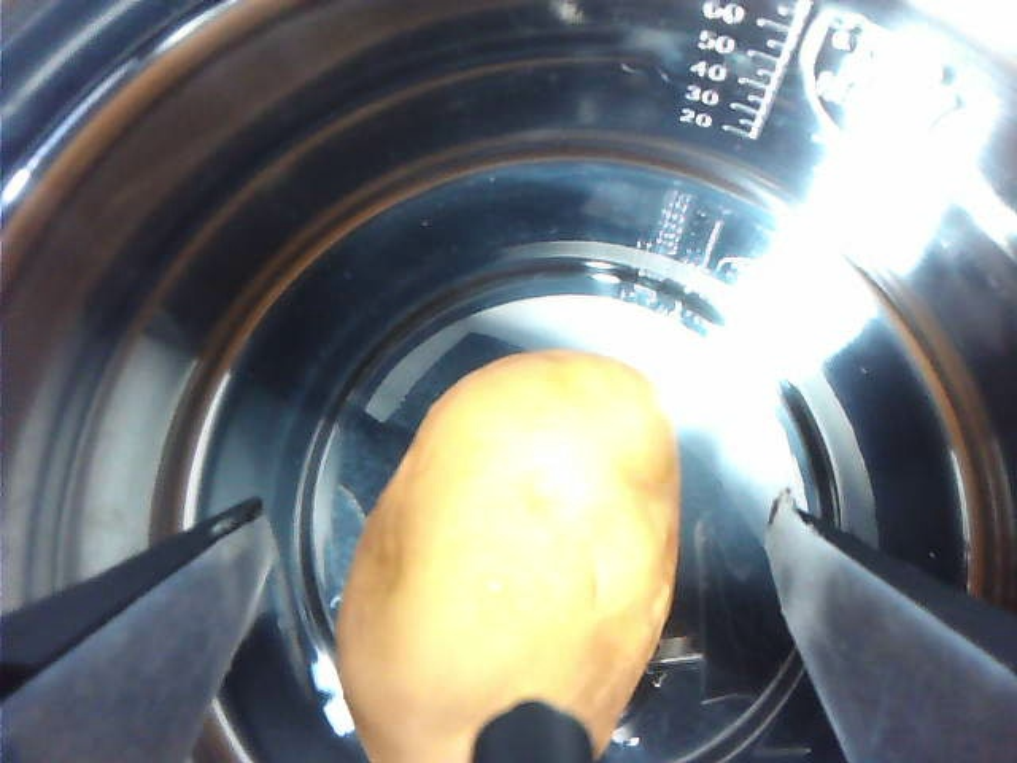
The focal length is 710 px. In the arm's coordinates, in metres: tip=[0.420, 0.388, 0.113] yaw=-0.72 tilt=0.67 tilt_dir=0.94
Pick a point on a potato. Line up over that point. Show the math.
Potato: at (517, 549)
Going straight down, the gripper lands at: (520, 517)
Error right in the image ≈ 0.000 m
Error up in the image ≈ -0.006 m
Image right, in the arm's axes = (cos(yaw), sin(yaw)) = (cos(-0.72), sin(-0.72)) = (0.752, -0.659)
Image up, in the arm's axes = (-sin(yaw), cos(yaw)) = (0.659, 0.752)
Move = error right · image right + error up · image up = 0.000 · (0.752, -0.659) + (-0.006) · (0.659, 0.752) = (-0.004, -0.005) m
New position = tip + move = (0.420, 0.388) + (-0.004, -0.005) = (0.416, 0.383) m
Length of the move = √((-0.004)² + (-0.005)²) = 0.006 m
Lined up before the move (within 0.02 m)? 0.006 < 0.02, so yes
